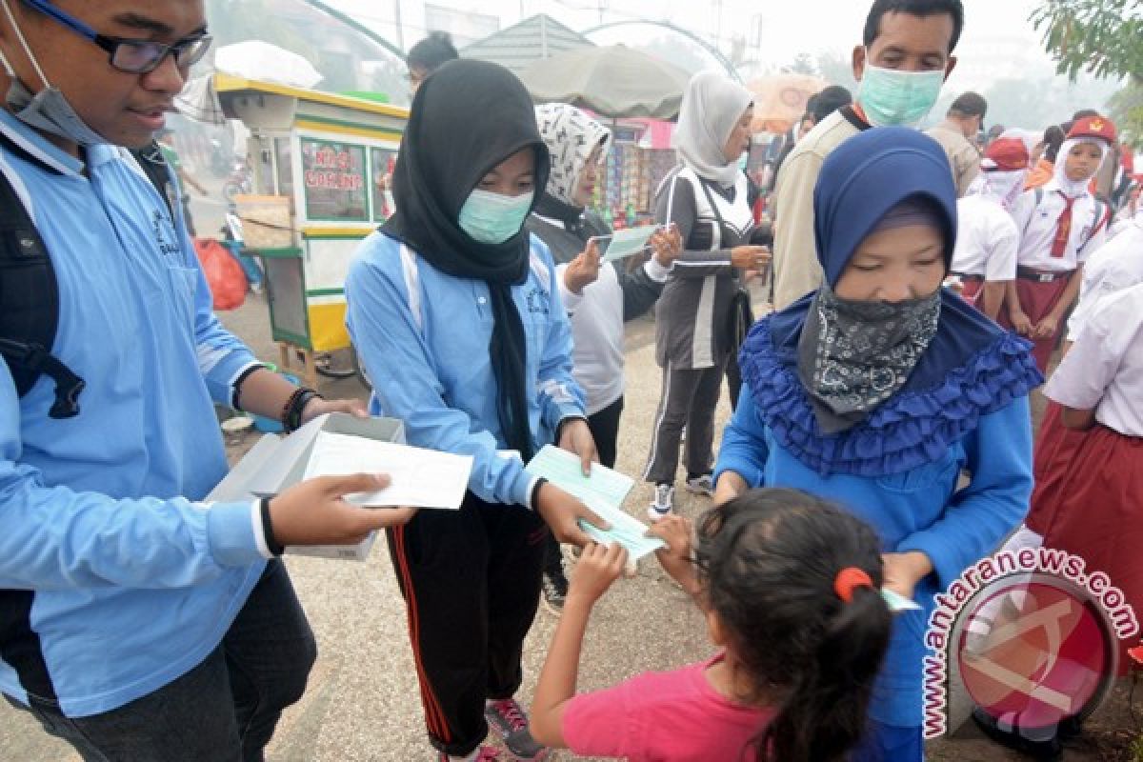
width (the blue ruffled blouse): 0.522 m
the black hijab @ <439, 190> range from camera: 1.048 m
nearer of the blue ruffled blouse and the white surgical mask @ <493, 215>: the blue ruffled blouse
